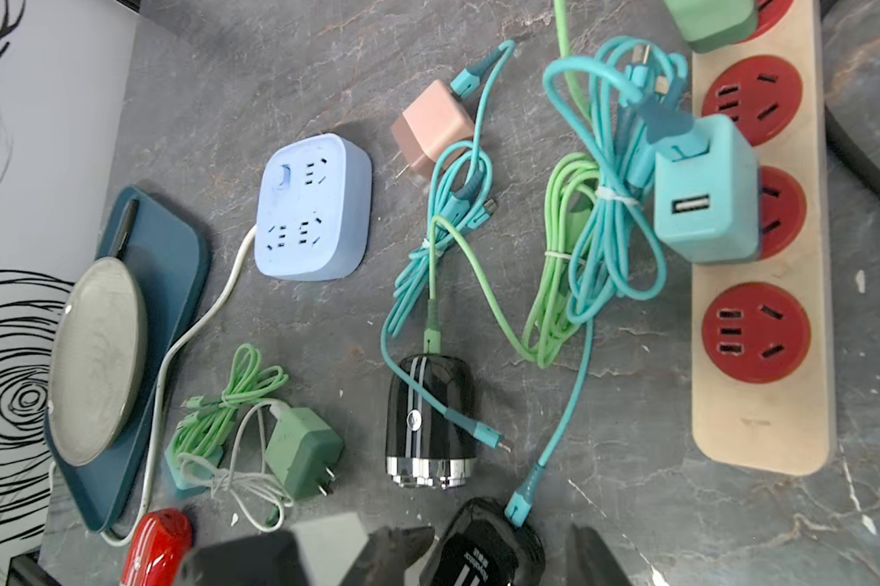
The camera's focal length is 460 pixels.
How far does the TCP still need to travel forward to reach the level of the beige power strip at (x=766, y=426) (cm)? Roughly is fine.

Around 7 cm

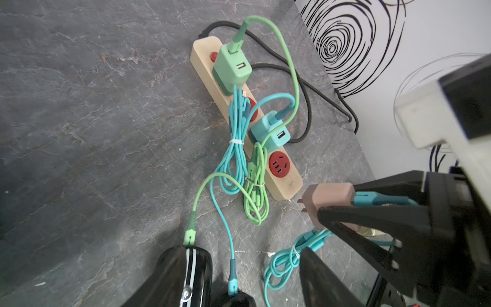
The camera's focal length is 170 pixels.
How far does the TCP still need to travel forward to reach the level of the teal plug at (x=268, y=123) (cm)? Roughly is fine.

Around 13 cm

